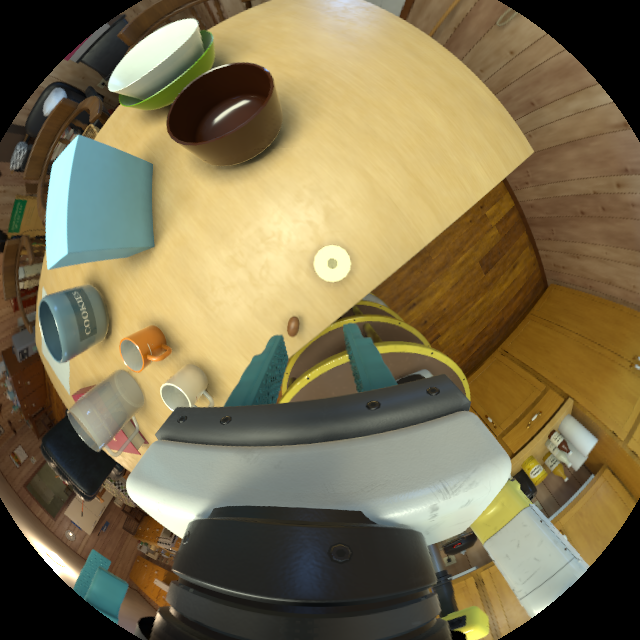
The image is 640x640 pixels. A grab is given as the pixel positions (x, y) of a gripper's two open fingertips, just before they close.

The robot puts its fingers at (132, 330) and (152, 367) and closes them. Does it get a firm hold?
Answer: Yes

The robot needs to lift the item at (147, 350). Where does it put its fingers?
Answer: [[133, 329], [152, 367]]

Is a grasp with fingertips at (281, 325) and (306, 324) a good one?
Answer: Yes

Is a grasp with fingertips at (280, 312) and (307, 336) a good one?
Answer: Yes

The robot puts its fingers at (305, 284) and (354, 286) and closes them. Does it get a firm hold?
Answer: No

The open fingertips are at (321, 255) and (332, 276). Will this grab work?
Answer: No

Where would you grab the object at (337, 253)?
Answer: [[318, 245], [346, 281]]

